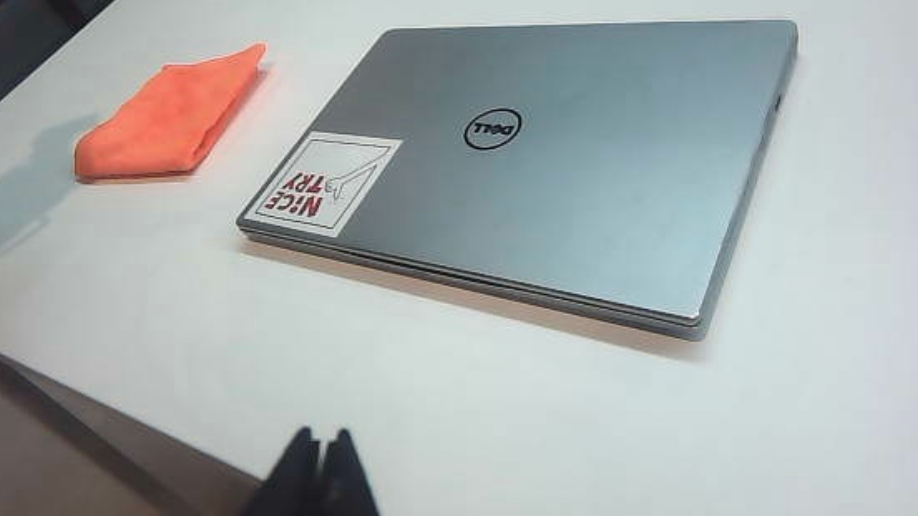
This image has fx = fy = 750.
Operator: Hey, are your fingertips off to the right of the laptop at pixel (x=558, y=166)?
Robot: Nope
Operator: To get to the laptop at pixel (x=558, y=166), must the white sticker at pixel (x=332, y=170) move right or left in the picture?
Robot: Right
